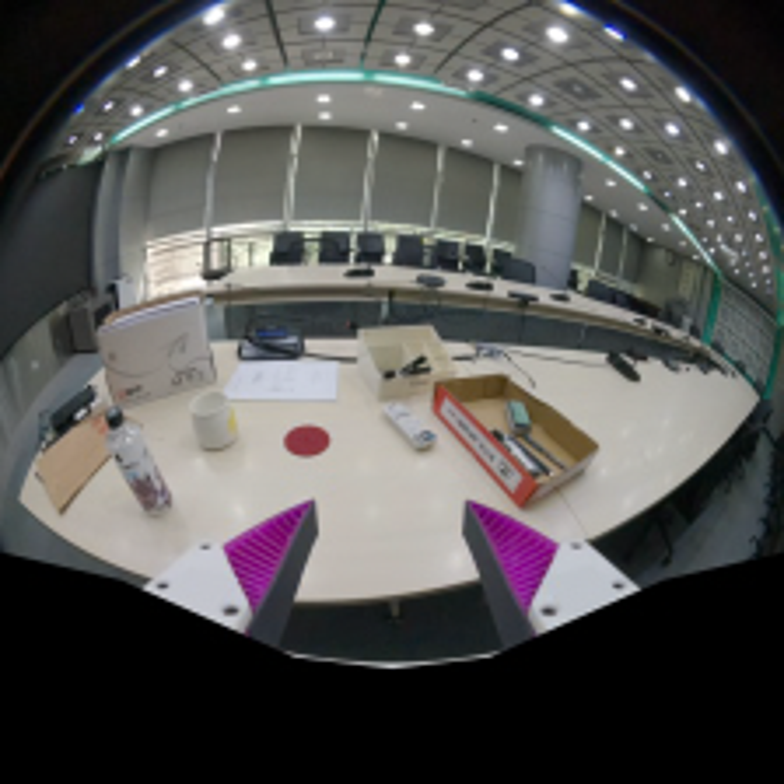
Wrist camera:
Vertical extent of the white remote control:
0.03 m
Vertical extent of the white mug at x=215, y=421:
0.08 m
